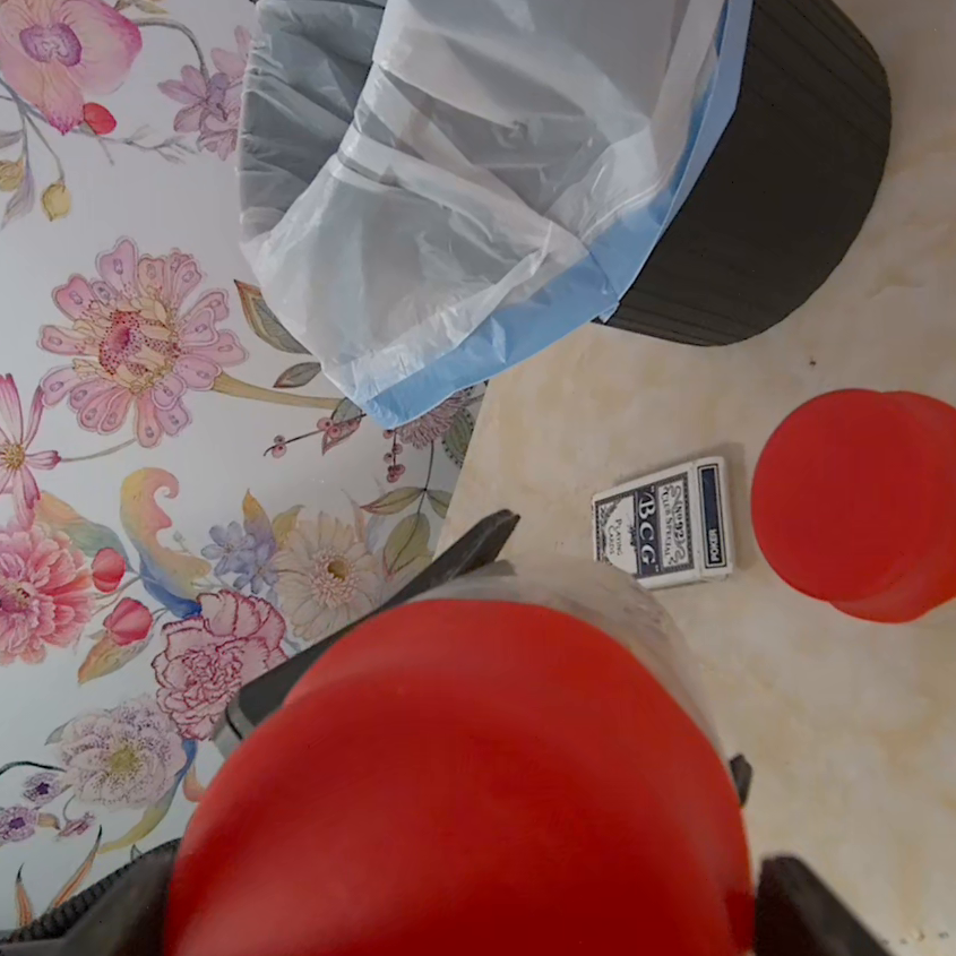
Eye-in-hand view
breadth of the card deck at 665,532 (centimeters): 6.6
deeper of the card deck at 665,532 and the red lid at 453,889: card deck
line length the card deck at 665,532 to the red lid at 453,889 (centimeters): 39.8
